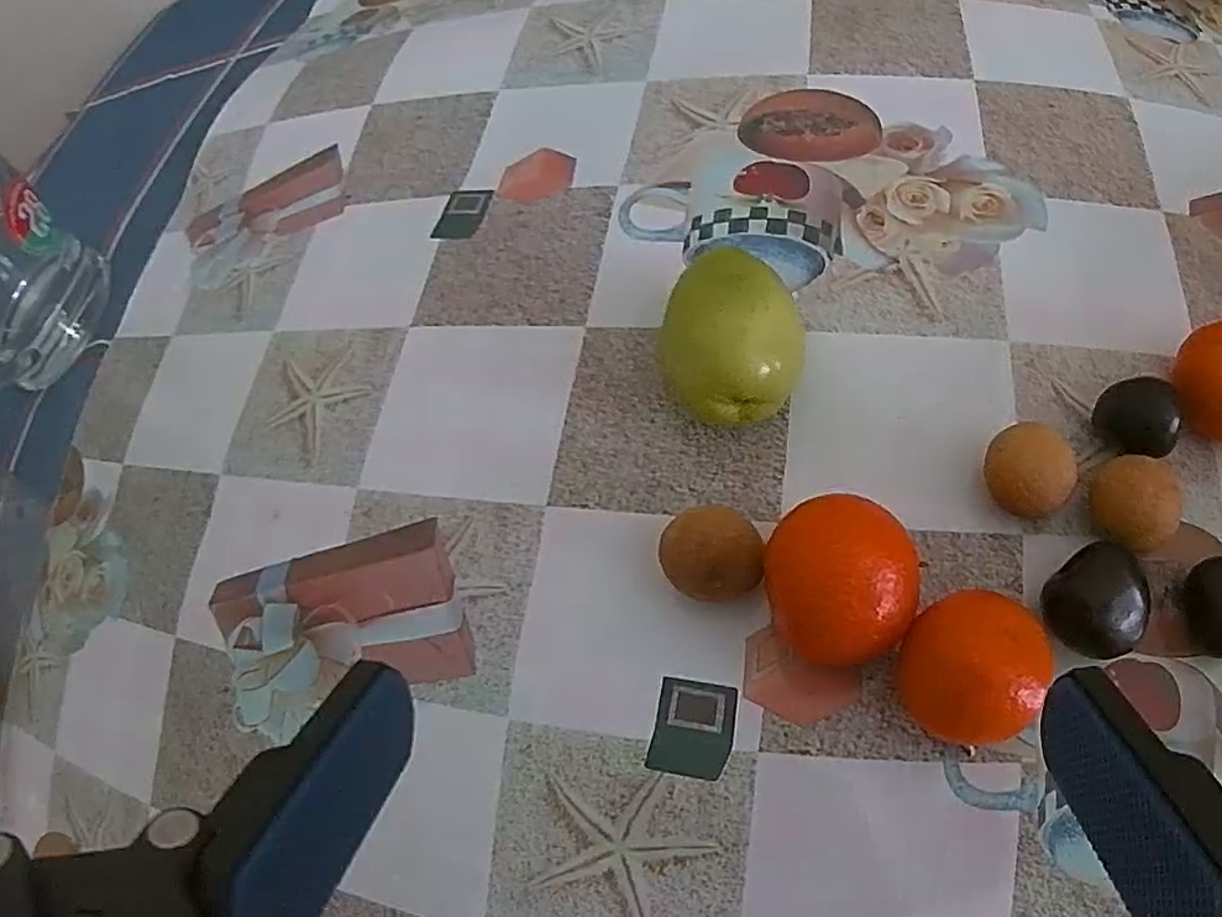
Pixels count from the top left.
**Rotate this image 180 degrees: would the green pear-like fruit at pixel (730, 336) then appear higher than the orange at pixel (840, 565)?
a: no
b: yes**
a

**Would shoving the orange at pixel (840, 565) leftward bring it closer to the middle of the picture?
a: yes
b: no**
a

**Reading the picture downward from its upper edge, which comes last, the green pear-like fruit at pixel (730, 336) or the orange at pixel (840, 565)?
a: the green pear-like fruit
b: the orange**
b

